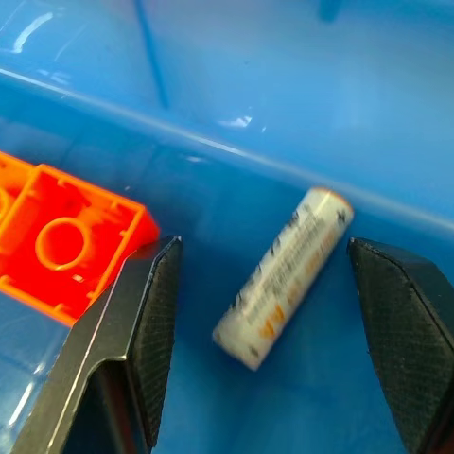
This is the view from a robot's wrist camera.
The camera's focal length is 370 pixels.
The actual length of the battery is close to 2 inches.
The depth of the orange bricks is 4 inches.
